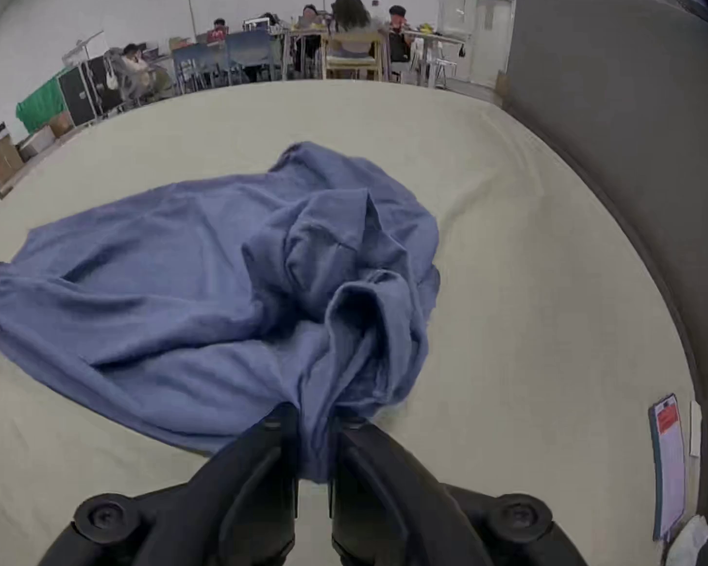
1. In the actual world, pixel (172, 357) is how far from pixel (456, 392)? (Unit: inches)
I get 7.6 inches.
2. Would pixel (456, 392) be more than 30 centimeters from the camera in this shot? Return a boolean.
False
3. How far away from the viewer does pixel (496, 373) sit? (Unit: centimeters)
I'd estimate 19.0 centimeters.
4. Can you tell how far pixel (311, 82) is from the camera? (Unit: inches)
31.6 inches or so.
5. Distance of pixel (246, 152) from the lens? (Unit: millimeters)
398 millimeters, roughly.
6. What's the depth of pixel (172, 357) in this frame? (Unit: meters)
Depth: 0.142 meters.
